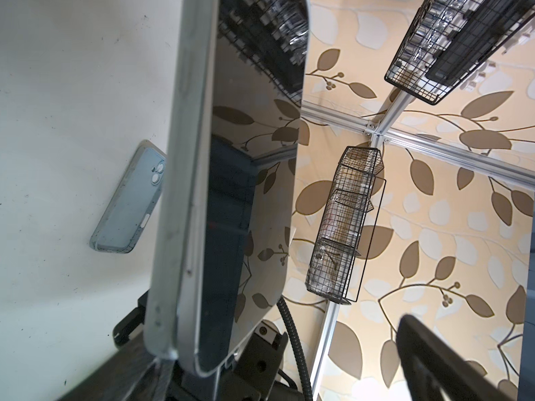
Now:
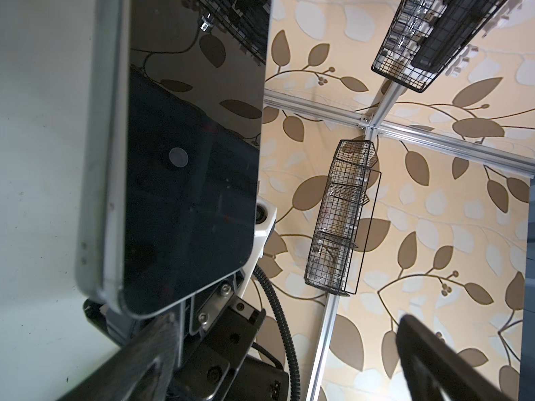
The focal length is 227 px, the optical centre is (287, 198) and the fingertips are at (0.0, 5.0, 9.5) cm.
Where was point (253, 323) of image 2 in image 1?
[277, 348]
